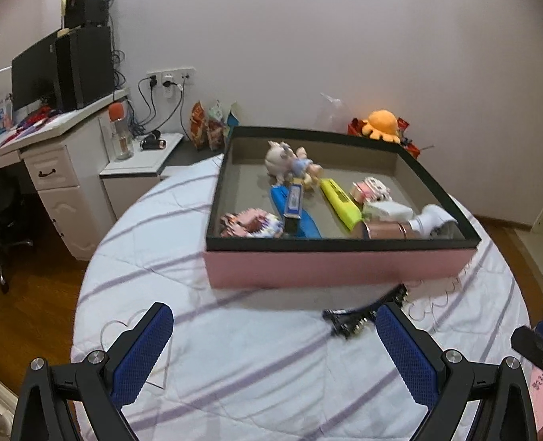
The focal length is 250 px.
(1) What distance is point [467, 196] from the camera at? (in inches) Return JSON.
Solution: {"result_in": 56.2}
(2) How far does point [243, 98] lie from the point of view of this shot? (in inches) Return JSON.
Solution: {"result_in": 42.4}
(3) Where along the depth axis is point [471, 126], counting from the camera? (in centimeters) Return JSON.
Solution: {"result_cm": 108.0}
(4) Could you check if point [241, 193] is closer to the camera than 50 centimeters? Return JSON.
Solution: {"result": true}
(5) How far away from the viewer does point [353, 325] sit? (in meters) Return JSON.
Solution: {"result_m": 0.176}
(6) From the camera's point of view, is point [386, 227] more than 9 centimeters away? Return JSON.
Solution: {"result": true}
